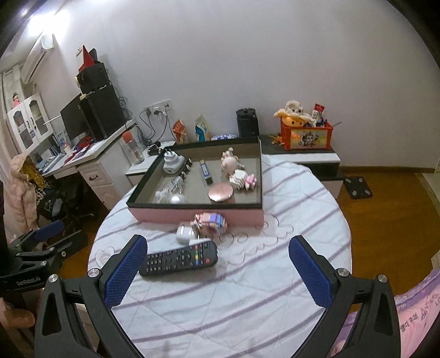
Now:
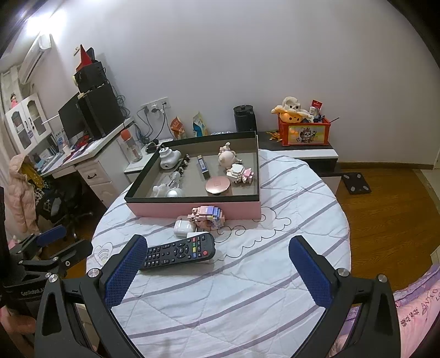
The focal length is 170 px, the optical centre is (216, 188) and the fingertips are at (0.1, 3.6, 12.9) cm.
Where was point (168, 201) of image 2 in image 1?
[171, 207]
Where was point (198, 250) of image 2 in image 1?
[201, 257]
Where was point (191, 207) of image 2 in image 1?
[193, 213]
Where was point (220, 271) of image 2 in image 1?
[222, 278]
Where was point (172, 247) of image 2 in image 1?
[175, 254]
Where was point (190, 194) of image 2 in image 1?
[193, 201]
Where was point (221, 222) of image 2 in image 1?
[224, 229]
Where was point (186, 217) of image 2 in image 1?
[188, 224]
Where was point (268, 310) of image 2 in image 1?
[270, 316]
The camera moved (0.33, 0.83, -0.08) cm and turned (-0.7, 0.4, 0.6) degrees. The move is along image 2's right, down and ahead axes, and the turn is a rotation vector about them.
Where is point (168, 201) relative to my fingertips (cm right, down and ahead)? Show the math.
In image 1: (171, 207)
Lens distortion: small
Corrected for the turn = (171, 207) rotated by (0.7, -0.4, -0.6) degrees = (170, 205)
Parallax in y = 205 - 201 = 4 px, too small to triangulate
Estimated depth: about 30.6 cm
Right of the camera: about -8.9 cm
Down from the camera: about 2.3 cm
From the fingertips = (right, down, depth) - fingertips = (-8.9, 2.3, 30.6) - (0.1, 3.6, 12.9) = (-9.0, -1.3, 17.7) cm
Is that point where the fingertips would close? no
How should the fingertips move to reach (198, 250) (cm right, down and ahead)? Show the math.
In image 1: (201, 257)
Lens distortion: small
Corrected for the turn = (201, 257) rotated by (0.7, -0.4, -0.6) degrees = (201, 255)
Parallax in y = 255 - 250 = 5 px, too small to triangulate
Estimated depth: about 24.0 cm
Right of the camera: about -2.7 cm
Down from the camera: about 9.1 cm
From the fingertips = (right, down, depth) - fingertips = (-2.7, 9.1, 24.0) - (0.1, 3.6, 12.9) = (-2.8, 5.5, 11.1) cm
Is that point where the fingertips would close? no
